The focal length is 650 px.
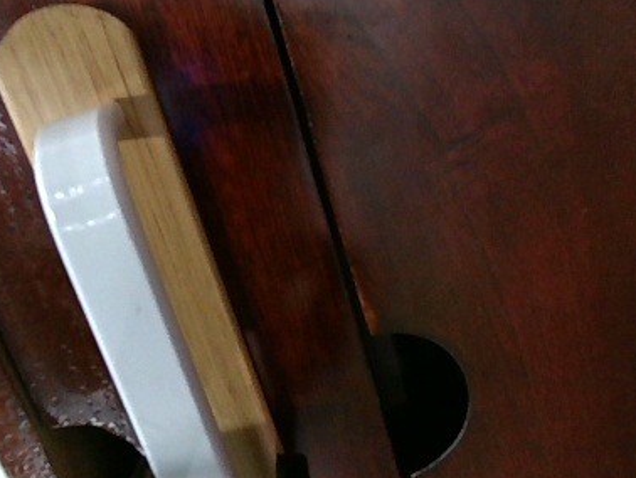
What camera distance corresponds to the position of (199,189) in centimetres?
14.0

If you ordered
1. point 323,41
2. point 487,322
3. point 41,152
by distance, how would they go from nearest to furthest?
point 41,152 → point 323,41 → point 487,322

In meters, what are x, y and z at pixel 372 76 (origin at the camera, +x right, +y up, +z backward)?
(0.011, 0.035, -0.141)

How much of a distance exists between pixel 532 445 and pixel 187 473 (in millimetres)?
95

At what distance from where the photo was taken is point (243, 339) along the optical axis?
14.9 cm

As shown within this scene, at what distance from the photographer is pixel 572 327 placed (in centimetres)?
16.6

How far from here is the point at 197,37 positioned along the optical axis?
133 mm

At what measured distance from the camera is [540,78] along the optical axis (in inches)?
5.77

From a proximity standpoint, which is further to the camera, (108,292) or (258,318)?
(258,318)

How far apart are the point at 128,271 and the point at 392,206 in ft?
0.21

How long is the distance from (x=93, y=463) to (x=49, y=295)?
49mm

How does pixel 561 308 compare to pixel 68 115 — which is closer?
pixel 68 115

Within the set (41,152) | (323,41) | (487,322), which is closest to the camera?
(41,152)

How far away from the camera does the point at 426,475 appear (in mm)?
172

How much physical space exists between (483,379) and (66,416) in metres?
0.10

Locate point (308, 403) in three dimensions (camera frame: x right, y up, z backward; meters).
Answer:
(-0.003, -0.040, -0.160)

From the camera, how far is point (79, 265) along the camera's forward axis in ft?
0.36

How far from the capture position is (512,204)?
154 mm

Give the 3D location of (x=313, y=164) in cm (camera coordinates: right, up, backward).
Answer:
(-0.1, 1.6, -14.4)

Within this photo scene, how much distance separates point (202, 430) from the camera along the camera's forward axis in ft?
0.40

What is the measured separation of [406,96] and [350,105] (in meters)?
0.01
